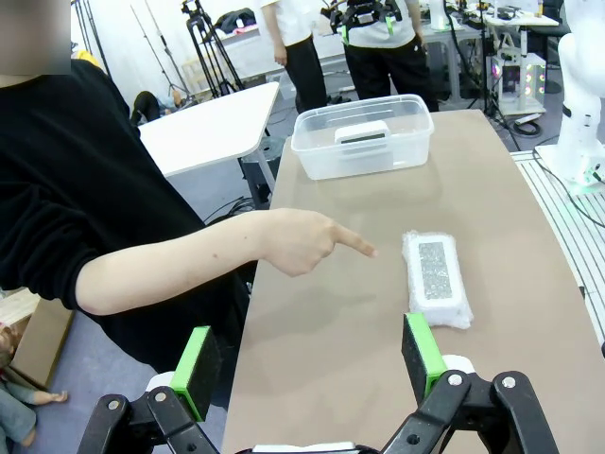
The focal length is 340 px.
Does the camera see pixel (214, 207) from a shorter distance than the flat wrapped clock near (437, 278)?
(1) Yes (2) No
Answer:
2
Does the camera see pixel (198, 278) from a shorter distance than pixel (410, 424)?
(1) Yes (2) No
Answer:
2
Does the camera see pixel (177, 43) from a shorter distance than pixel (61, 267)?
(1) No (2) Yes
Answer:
1
